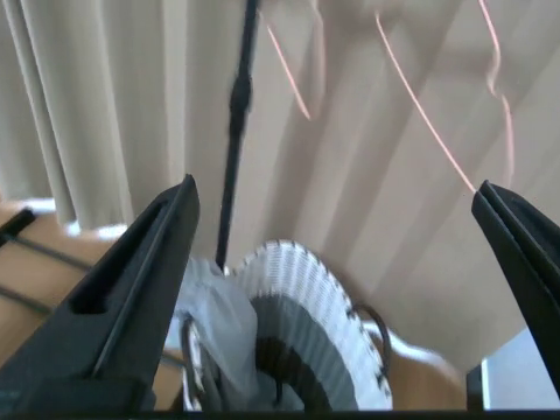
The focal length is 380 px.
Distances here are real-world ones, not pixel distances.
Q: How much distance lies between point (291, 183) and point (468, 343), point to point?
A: 79.6 cm.
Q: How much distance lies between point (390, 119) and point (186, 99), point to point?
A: 44.8 cm.
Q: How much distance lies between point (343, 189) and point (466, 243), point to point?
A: 36.1 cm.
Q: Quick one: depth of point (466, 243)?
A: 94.9 cm.
